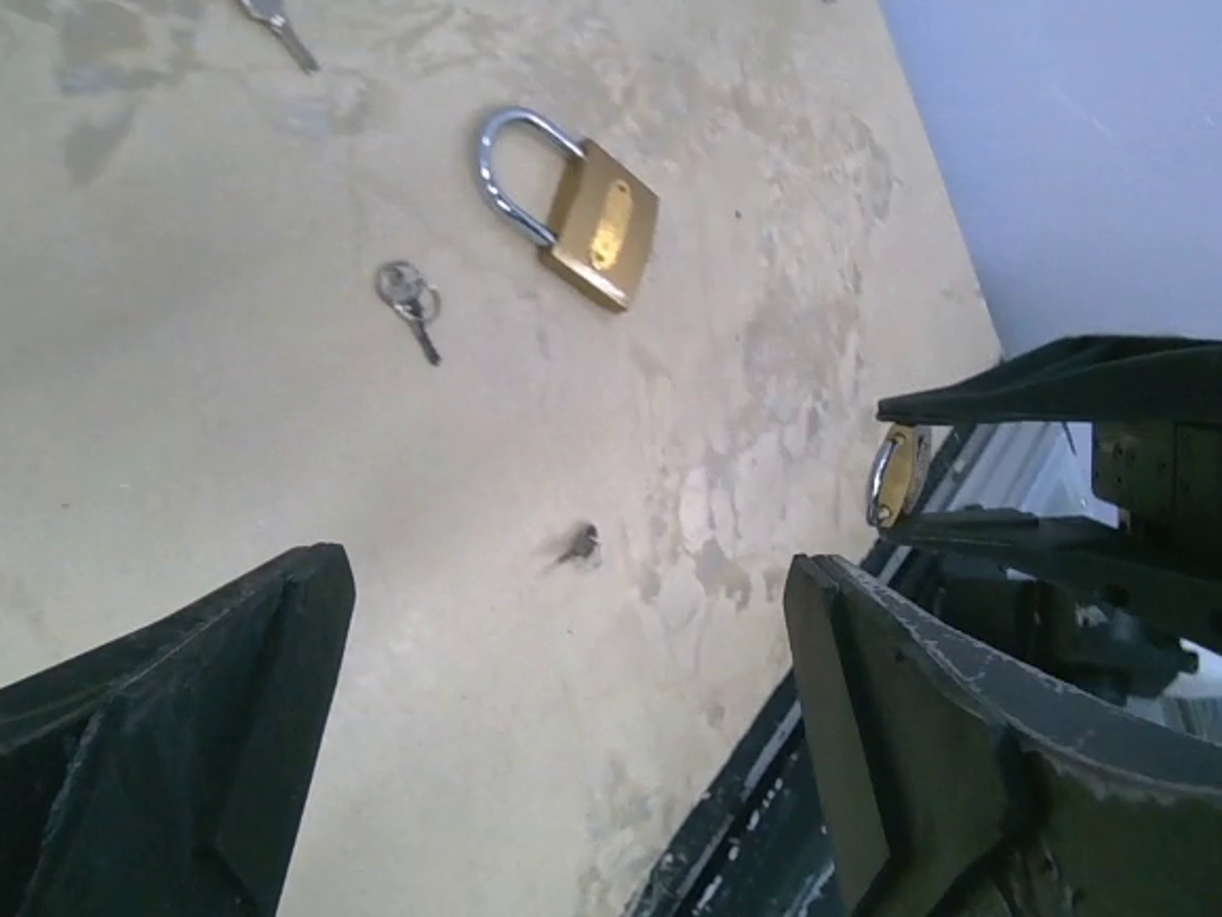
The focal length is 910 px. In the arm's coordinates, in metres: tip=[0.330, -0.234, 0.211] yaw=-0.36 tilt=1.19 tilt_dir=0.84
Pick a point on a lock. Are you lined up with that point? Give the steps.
Lock: at (590, 241)
Going straight down, the gripper lands at: (175, 585)
Offset right in the image ≈ 0.159 m
Offset up in the image ≈ 0.158 m
Image right, in the arm's axes = (cos(yaw), sin(yaw)) = (cos(-0.36), sin(-0.36)) = (0.936, -0.352)
Image up, in the arm's axes = (-sin(yaw), cos(yaw)) = (0.352, 0.936)
Move = offset right × image right + offset up × image up = 0.159 × (0.936, -0.352) + 0.158 × (0.352, 0.936) = (0.204, 0.092) m
Target = tip + move = (0.330, -0.234) + (0.204, 0.092) = (0.534, -0.142) m
Length of the move = √(0.204² + 0.092²) = 0.224 m
Lined up (within 0.02 m)? 0.224 ≥ 0.02, so no
